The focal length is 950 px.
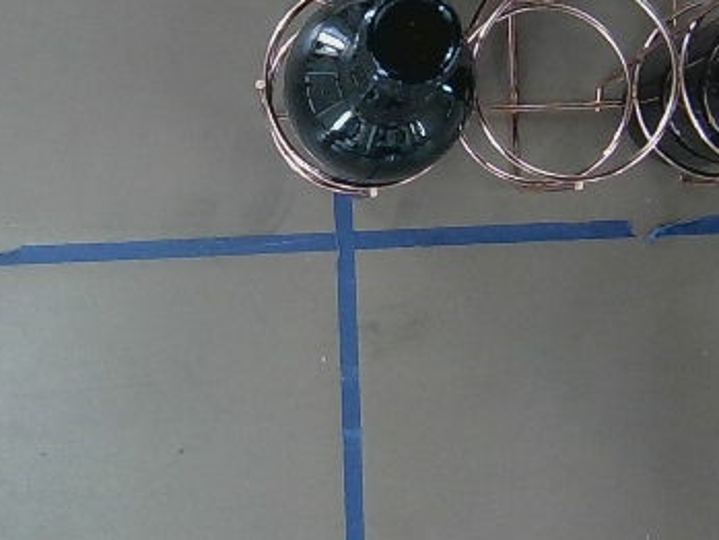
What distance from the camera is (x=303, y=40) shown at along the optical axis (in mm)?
348

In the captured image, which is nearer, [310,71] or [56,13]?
[310,71]

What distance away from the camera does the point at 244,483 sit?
0.516 m

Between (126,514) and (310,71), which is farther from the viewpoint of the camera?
(126,514)

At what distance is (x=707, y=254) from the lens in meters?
0.522

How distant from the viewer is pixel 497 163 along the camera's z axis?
514 mm

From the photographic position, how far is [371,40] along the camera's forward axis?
254 millimetres

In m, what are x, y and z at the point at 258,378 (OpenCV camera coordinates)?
(-0.055, 0.058, 0.513)

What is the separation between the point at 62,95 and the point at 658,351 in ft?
1.142

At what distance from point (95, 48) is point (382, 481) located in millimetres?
279

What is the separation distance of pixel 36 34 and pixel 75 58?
0.081 feet

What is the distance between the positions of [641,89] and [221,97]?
0.213 m

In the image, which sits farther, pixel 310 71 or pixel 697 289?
pixel 697 289

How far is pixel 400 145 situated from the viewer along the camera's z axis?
1.113 ft

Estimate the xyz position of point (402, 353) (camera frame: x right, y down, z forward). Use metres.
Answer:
(0.023, 0.045, 0.517)

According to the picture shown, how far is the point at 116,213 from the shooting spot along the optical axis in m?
0.504

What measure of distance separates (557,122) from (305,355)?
18.4 cm

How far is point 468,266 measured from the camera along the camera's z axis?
516 mm

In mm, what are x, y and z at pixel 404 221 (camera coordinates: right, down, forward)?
(24, -26, 512)

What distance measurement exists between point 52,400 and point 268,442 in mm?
119

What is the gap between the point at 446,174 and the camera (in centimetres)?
51.2
